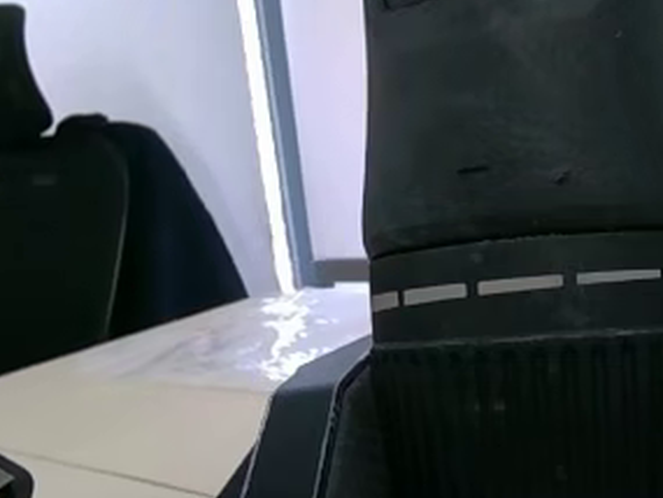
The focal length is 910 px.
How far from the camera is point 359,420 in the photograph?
0.081 meters

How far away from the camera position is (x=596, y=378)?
0.074 meters

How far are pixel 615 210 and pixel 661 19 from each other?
1.7 cm

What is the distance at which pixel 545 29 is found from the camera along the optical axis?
0.251ft

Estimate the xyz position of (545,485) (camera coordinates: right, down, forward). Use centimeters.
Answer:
(1.8, 2.0, 7.6)

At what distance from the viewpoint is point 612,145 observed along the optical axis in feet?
0.244

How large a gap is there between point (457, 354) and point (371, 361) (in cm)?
1.2

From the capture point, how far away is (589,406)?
7.4 centimetres

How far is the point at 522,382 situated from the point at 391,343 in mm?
14

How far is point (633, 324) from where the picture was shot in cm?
7.4

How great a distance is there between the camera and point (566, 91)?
2.97 inches

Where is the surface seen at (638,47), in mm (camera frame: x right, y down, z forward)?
(26, -17, 75)

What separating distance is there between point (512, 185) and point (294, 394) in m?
0.026

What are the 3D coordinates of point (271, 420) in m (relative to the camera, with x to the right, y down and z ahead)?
(-0.005, 0.014, 0.079)

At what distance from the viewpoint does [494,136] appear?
0.255 feet

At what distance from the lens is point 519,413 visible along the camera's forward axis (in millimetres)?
76
